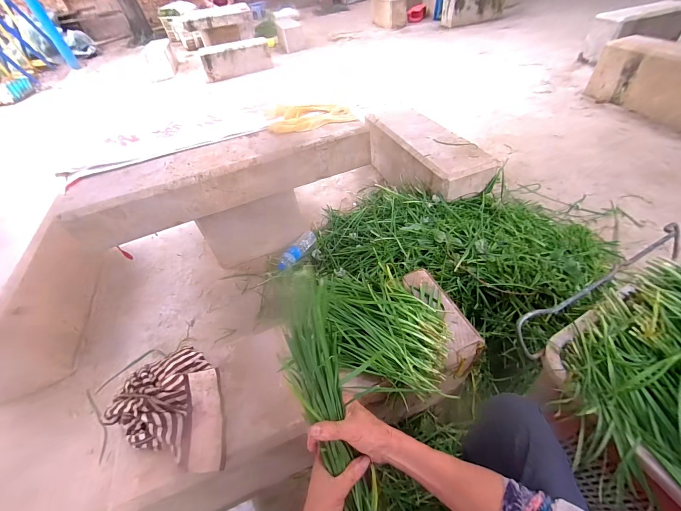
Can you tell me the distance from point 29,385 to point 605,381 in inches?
65.05

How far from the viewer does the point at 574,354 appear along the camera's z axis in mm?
542

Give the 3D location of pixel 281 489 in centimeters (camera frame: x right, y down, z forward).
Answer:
(-14.4, 56.8, 70.7)

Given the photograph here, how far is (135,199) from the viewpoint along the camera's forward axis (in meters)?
0.763

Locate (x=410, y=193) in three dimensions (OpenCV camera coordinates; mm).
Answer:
(331, -292, 1379)

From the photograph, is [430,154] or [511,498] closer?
[511,498]

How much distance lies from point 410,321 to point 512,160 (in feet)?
5.736

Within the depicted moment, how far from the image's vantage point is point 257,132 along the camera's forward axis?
0.959 m

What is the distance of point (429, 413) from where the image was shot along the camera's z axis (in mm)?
831

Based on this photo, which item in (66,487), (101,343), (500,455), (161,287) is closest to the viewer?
(500,455)

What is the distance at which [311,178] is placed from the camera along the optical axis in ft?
3.090

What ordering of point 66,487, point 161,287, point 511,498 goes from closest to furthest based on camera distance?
point 511,498, point 66,487, point 161,287

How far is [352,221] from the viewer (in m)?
1.371

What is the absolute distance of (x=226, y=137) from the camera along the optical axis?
3.126 feet

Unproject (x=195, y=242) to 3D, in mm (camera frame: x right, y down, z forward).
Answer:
(-760, -70, 1524)

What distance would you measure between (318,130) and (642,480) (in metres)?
1.001

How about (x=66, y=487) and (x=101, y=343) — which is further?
(x=101, y=343)

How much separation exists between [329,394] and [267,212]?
36.68 inches

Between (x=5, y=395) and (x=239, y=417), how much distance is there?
3.406 ft

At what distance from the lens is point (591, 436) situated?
0.493 meters

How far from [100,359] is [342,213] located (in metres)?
1.157

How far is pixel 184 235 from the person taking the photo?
1.577 metres

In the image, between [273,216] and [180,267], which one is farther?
[180,267]
